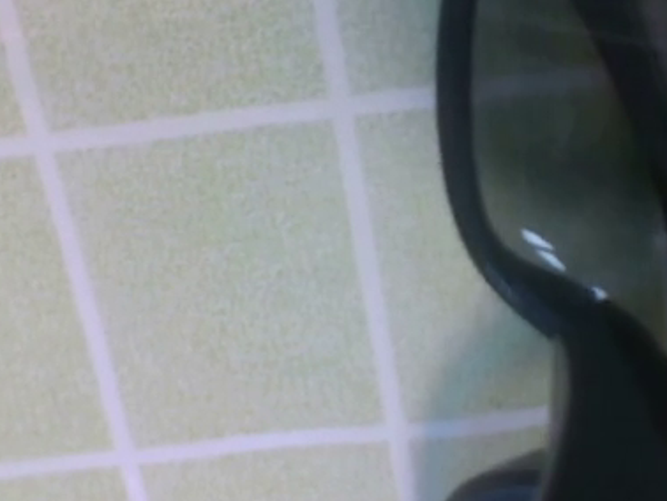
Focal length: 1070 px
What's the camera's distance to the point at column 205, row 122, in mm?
142 mm
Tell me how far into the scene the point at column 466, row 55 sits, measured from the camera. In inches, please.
5.2 in
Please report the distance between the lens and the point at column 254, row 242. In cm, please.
14.8 cm
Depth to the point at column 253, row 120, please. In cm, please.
14.2 cm
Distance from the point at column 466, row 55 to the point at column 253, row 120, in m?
0.030 m
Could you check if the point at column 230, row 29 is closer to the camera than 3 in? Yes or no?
No
